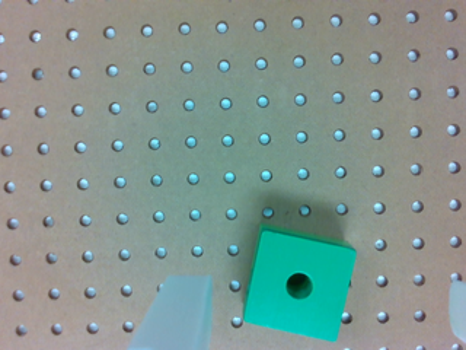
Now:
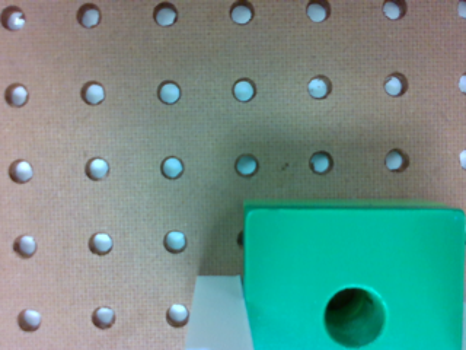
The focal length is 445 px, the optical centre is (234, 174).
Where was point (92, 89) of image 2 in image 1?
[192, 176]
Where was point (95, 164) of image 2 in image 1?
[193, 212]
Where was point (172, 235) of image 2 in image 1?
[231, 246]
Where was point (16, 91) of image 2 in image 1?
[156, 178]
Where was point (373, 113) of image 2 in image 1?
[330, 186]
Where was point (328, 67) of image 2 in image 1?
[307, 164]
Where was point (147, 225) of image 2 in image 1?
[219, 242]
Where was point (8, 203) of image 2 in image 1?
[152, 232]
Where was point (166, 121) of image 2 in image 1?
[228, 191]
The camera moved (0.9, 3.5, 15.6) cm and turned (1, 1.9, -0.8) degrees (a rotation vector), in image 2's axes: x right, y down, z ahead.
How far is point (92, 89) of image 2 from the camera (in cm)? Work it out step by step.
Same point in image 1: (192, 176)
Lens distortion: small
Without the rotation = (192, 176) rotated by (-1, -1.9, 0.8) degrees = (177, 183)
Shift in y = 183 - 89 = 94 px
Pixels from centre = 183 - 174 = 9 px
Depth = (focal length × move down - pixels from centre × move ahead) / shift = (445 × 3.5 - 9 × 15.6) / 94 = (1557.5 - 140.4) / 94 = 1417.1 / 94 = 15.1 cm
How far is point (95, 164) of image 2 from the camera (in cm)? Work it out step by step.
Same point in image 1: (193, 212)
Lens distortion: small
Without the rotation = (193, 212) rotated by (-1, -1.9, 0.8) degrees = (177, 219)
Shift in x = 177 - 95 = 82 px
Pixels from centre = 177 - 234 = -57 px
Depth = (focal length × move right - pixels from centre × move ahead) / shift = (445 × 0.9 - (-57) × 15.6) / 82 = (400.5 - (-889.2)) / 82 = 1289.7 / 82 = 15.7 cm
